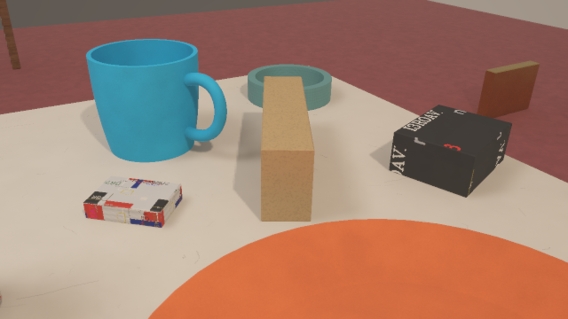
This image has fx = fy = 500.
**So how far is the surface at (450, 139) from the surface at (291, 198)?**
Approximately 13.7 centimetres.

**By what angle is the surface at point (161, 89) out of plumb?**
Approximately 2 deg.

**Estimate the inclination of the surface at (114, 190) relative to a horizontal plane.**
Approximately 0 deg.

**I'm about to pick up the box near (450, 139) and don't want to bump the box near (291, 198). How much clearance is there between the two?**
Approximately 6.9 centimetres.

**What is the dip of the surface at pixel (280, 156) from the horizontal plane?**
Approximately 90 deg.

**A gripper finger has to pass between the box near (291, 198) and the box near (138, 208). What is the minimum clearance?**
Approximately 5.7 centimetres.

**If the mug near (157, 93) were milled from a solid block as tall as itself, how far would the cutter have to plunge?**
Approximately 7.9 centimetres.

